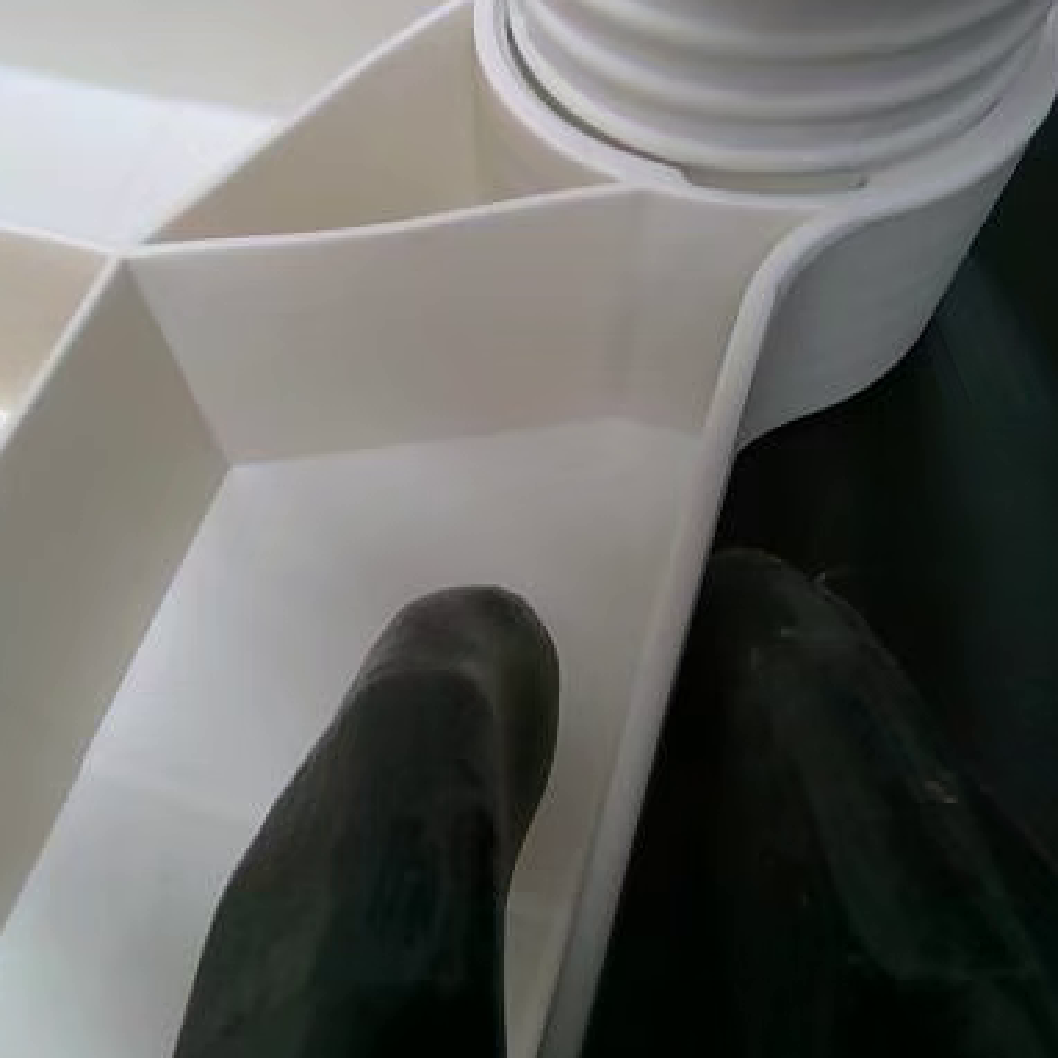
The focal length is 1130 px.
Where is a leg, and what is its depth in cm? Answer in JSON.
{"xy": [799, 12], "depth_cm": 8.0}
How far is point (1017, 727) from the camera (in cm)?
10.6
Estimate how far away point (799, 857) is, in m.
0.064
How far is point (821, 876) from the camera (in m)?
0.062
